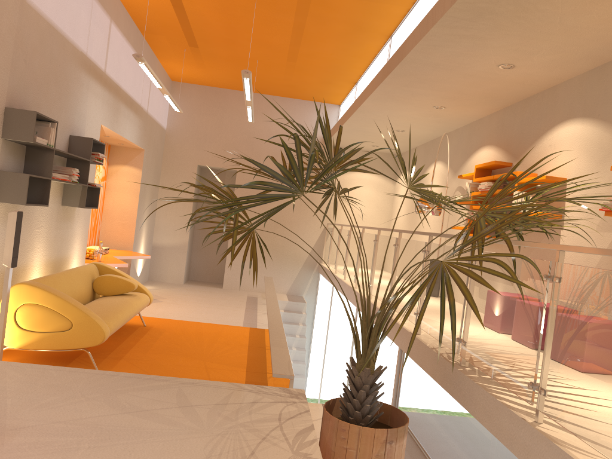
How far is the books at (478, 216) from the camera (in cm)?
672.6
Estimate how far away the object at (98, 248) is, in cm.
841.6
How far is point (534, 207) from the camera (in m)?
5.38
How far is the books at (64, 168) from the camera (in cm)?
547.2
